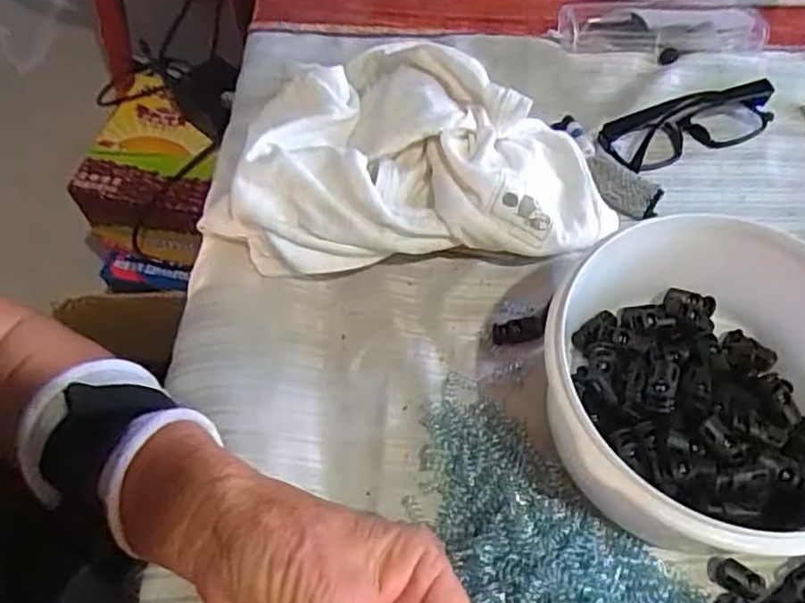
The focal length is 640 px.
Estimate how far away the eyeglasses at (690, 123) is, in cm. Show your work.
Endpoints: (598, 145), (774, 88)
Real span ~ 12.9 cm
Span in the image = sqrt((774 - 598)**2 + (145 - 88)**2) = 185 px
Depth = focal length * real span / span in the image = 640 * 12.9 / 185 = 44.6 cm
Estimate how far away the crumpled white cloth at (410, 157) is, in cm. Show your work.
Endpoints: (200, 223), (599, 191)
Real span ~ 25.0 cm
Span in the image = sqrt((599 - 200)**2 + (223 - 191)**2) = 400 px
Depth = focal length * real span / span in the image = 640 * 25.0 / 400 = 40.0 cm
